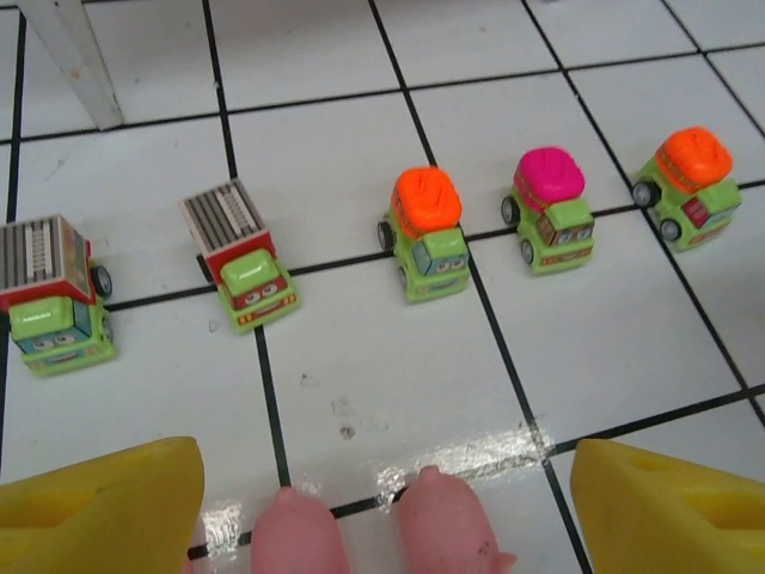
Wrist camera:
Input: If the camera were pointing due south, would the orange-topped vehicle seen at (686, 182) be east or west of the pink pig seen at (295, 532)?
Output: West.
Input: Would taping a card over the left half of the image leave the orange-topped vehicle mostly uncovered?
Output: Yes.
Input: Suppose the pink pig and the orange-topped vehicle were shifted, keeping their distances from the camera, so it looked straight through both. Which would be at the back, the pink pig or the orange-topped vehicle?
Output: The orange-topped vehicle.
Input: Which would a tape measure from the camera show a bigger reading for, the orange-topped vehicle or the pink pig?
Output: The orange-topped vehicle.
